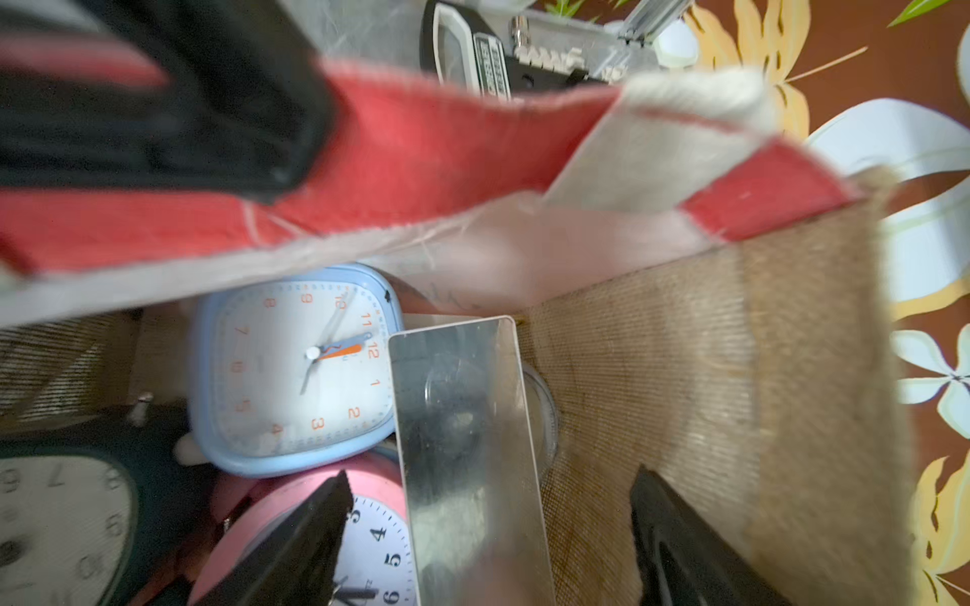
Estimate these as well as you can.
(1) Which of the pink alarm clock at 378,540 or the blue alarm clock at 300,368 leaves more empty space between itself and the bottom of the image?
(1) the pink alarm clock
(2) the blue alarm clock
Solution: 2
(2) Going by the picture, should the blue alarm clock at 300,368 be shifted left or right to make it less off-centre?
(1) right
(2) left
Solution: 1
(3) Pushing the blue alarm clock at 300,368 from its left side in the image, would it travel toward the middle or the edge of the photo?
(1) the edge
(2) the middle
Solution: 2
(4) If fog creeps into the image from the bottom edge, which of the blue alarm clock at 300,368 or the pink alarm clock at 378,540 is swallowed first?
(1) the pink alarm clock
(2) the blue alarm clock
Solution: 1
